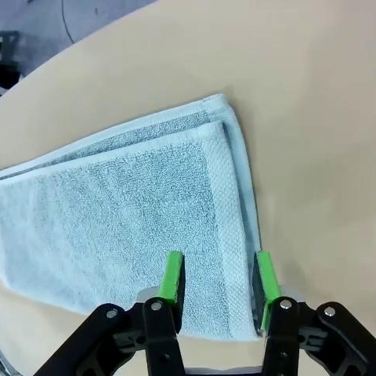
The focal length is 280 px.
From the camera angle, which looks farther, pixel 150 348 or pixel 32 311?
pixel 32 311

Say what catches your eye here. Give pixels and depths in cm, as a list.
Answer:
- long towel [117,220]: 23.4 cm

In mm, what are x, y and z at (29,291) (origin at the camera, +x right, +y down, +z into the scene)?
(-227, 143, 340)

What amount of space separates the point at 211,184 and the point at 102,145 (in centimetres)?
10.2

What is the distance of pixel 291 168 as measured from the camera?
16.4 centimetres

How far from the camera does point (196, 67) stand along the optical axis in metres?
0.178

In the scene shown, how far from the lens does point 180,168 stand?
196 mm

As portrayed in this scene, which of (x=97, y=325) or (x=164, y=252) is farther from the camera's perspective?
(x=164, y=252)

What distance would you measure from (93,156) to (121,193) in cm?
4.1

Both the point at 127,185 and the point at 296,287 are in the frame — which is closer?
the point at 296,287

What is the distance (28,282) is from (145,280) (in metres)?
0.221

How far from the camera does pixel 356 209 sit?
15.0 centimetres

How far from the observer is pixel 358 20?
12.5cm

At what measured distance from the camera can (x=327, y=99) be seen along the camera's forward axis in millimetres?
145

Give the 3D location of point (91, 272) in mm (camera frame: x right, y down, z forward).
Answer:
(-100, 85, 269)

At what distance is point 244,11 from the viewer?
0.155m

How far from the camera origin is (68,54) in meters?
0.228

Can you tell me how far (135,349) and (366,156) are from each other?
15.6 centimetres
